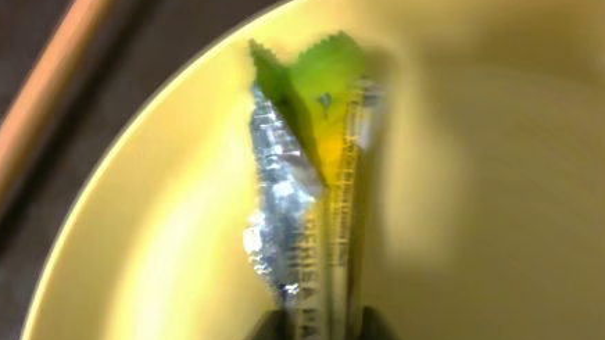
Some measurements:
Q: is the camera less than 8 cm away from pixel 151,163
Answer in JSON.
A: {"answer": false}
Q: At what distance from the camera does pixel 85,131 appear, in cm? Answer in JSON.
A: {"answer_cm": 12.2}
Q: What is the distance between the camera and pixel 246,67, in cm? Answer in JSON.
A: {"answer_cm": 10.5}
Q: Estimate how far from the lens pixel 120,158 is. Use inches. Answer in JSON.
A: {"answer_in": 3.9}
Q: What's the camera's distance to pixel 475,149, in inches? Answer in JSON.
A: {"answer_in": 4.3}
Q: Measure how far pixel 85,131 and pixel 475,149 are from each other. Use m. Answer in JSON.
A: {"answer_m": 0.101}
